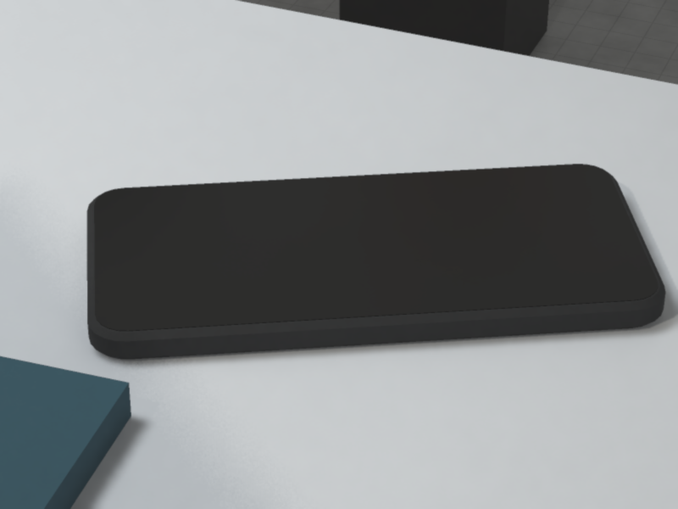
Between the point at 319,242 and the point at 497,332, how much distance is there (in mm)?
54

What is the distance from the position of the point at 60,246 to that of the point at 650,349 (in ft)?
0.512

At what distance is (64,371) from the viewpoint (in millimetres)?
433

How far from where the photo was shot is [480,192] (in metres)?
0.502

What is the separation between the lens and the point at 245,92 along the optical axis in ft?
1.852

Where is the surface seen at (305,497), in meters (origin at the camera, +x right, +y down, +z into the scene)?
(-0.007, 0.053, 0.412)

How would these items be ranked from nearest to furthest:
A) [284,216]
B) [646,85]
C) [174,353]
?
[174,353] → [284,216] → [646,85]

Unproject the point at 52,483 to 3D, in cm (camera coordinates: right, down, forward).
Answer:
(-6.1, 4.9, 40.0)

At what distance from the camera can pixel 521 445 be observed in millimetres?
427

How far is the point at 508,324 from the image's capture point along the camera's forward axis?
45.8 cm

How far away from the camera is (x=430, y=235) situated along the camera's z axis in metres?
0.485

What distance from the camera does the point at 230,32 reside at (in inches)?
23.53

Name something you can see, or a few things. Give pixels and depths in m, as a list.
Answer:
- phone [364,261]: 0.474 m

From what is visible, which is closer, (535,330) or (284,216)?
(535,330)

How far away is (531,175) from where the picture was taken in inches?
20.08

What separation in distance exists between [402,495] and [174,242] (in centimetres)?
10.5

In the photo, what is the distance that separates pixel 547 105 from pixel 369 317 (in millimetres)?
133
